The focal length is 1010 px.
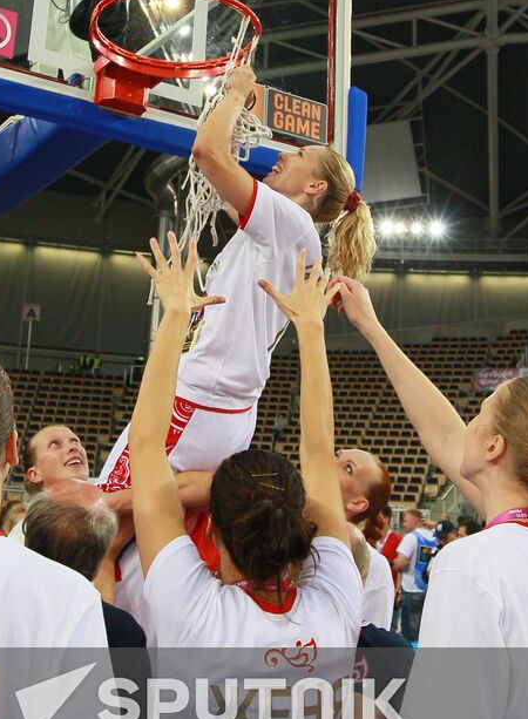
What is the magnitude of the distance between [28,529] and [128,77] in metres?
3.09

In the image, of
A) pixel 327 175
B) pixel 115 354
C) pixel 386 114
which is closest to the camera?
pixel 327 175

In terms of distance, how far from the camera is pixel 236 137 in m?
4.44

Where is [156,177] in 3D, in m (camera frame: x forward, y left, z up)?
(17.84, 1.92, 3.26)

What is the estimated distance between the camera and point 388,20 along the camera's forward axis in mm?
19782

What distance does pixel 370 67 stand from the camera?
21.7m

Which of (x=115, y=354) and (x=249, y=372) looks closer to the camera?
(x=249, y=372)

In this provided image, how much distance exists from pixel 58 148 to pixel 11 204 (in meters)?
1.10

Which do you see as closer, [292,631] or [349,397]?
[292,631]

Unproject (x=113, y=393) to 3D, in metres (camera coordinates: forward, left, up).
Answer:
(25.97, 3.87, -0.86)

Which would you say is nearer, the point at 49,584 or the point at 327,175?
the point at 49,584

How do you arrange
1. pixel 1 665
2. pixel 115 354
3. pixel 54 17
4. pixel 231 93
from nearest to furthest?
pixel 1 665 < pixel 231 93 < pixel 54 17 < pixel 115 354

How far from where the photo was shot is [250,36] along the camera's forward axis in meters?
5.70

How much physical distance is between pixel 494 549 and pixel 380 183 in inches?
888

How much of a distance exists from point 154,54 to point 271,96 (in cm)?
70

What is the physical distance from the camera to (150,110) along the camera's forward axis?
17.0ft

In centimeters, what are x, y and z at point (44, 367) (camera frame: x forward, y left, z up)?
(2779, 607, -22)

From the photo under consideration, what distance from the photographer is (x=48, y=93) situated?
495 cm

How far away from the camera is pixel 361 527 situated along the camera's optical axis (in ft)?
14.7

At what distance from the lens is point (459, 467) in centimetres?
290

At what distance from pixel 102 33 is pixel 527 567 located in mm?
3840

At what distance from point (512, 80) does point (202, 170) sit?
21048 mm

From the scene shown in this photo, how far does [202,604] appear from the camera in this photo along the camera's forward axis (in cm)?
217
